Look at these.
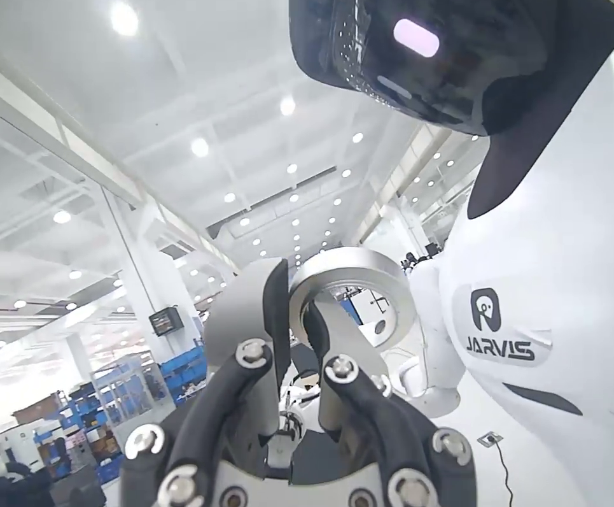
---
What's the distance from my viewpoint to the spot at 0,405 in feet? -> 16.9
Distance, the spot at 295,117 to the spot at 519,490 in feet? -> 21.1
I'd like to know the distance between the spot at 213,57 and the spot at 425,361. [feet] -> 17.3
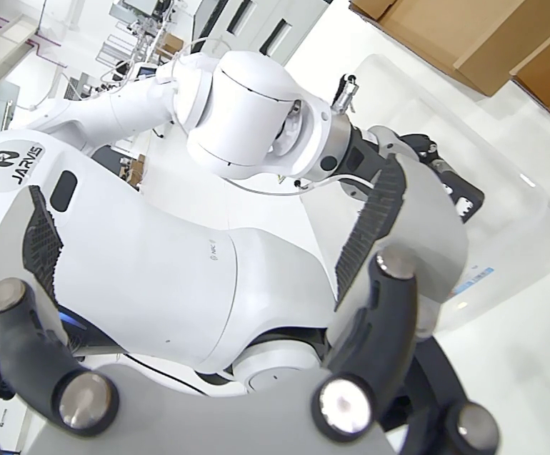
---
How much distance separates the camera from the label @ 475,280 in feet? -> 1.2
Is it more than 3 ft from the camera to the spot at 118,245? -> no
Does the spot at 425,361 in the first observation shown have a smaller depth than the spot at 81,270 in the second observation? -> no
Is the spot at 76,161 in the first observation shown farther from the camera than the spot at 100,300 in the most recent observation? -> yes
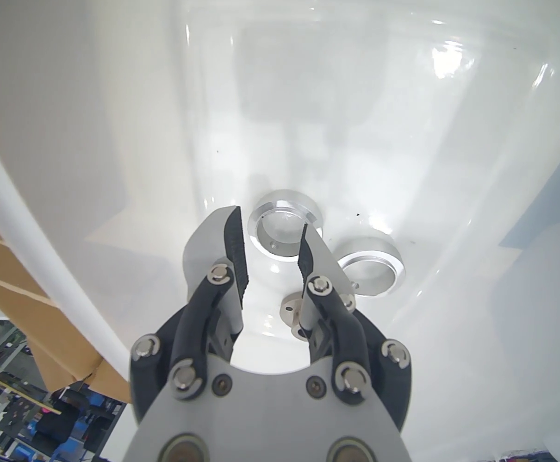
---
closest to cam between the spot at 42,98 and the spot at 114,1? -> spot at 114,1
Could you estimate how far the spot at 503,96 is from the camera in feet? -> 0.3
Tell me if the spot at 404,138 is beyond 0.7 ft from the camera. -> no
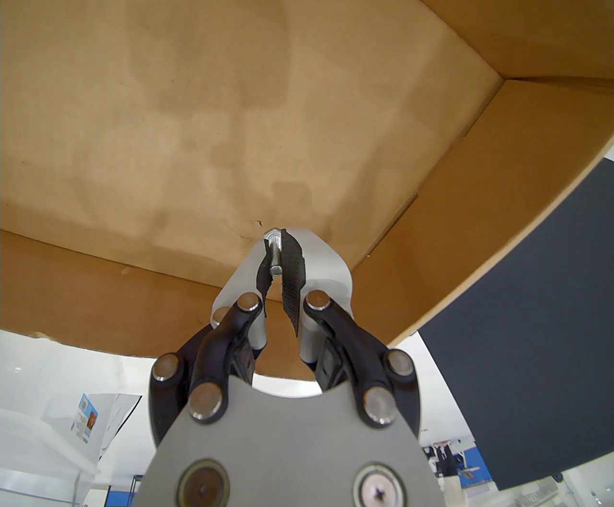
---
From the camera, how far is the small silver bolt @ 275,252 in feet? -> 0.4
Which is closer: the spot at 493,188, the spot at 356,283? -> spot at 493,188
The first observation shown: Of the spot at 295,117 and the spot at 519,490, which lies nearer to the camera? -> spot at 519,490
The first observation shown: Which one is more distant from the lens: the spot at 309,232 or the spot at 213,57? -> spot at 309,232
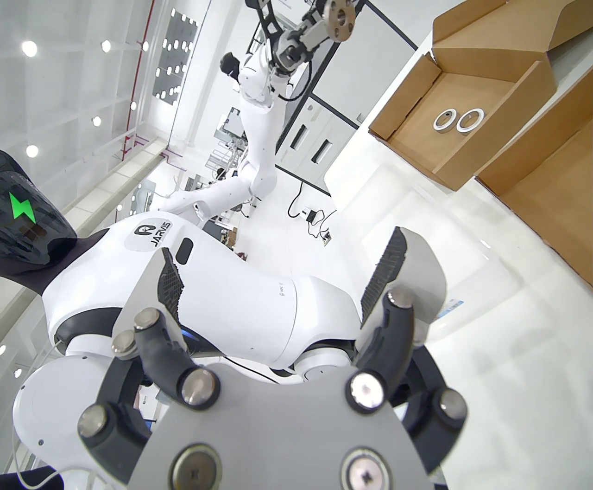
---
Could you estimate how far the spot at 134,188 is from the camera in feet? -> 17.8
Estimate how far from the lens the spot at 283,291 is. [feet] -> 1.7
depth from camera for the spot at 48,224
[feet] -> 1.3
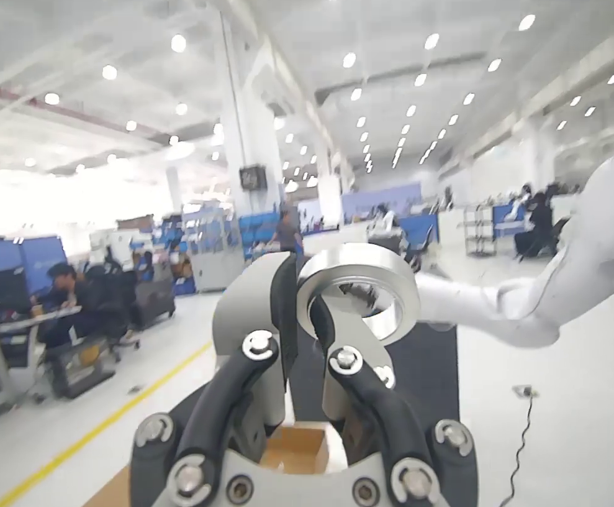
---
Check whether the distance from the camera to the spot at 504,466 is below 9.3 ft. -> yes
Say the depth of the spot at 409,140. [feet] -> 25.8
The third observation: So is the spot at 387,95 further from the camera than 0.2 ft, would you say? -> yes
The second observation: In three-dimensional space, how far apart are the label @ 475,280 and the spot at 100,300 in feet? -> 1.3
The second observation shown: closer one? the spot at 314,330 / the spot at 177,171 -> spot at 314,330
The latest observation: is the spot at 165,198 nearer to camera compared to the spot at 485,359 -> no
